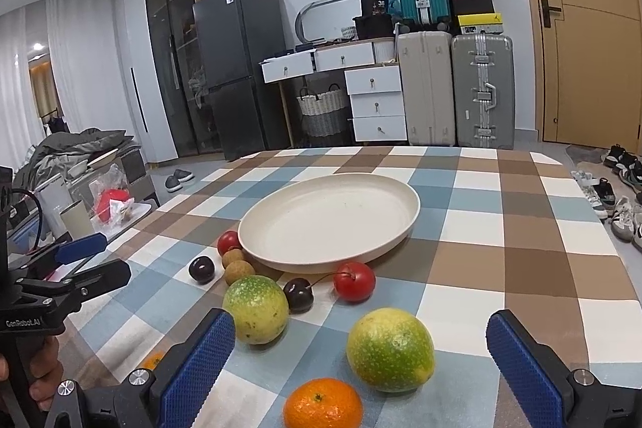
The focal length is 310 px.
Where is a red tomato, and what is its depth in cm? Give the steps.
Position in the image: (353, 279)
Endpoints: (333, 281), (376, 281)
Size in the image = 376 - 333 = 43 px
Physical size ≈ 3.7 cm
Distance from the camera = focal length · physical size / size in the image = 310 · 3.7 / 43 = 26.7 cm
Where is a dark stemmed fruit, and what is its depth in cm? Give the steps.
Position in the image: (297, 291)
Endpoints: (293, 278), (305, 311)
Size in the image = √((305 - 293)² + (311 - 278)²) = 35 px
Physical size ≈ 3.1 cm
Distance from the camera = focal length · physical size / size in the image = 310 · 3.1 / 35 = 27.5 cm
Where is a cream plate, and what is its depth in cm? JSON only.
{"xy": [311, 225], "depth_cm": 39.3}
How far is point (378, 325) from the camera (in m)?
0.177
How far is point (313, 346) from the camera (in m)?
0.232
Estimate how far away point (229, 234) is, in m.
0.341
